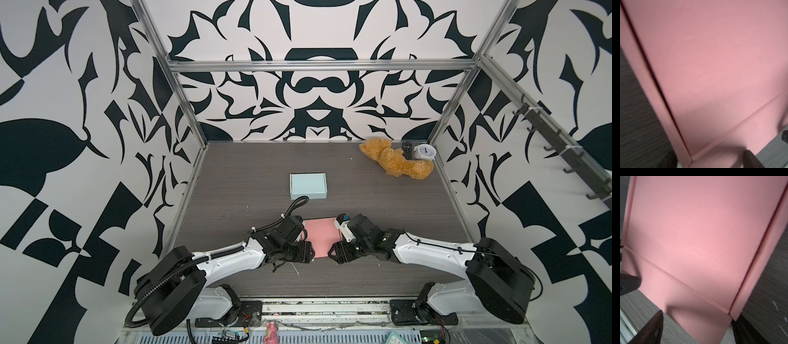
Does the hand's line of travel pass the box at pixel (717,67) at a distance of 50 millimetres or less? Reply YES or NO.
NO

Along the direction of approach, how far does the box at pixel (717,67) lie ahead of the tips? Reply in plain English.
8 millimetres along the approach axis.

